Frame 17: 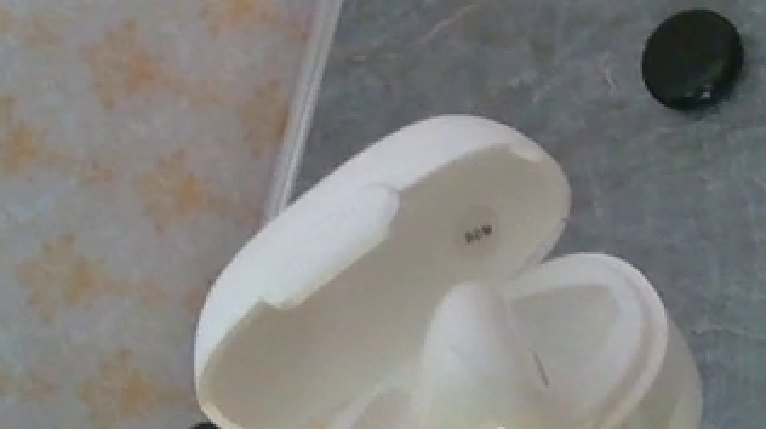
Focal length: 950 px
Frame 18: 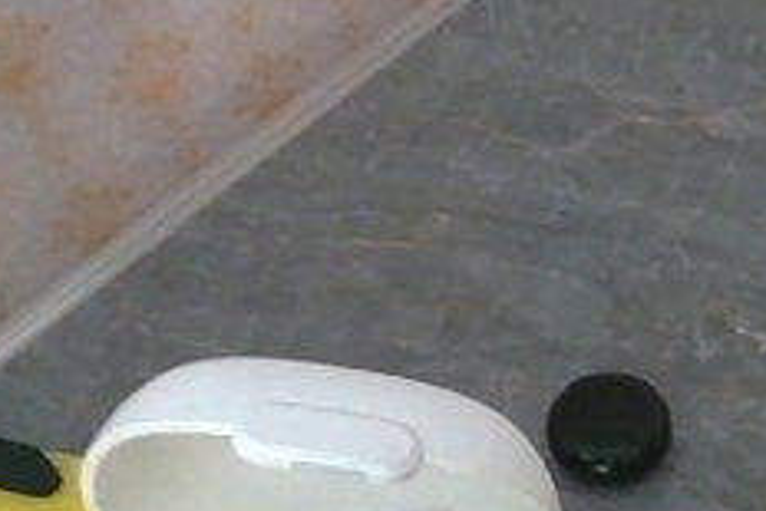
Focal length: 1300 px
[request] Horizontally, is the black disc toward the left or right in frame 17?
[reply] Right
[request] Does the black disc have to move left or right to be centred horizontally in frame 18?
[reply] Left
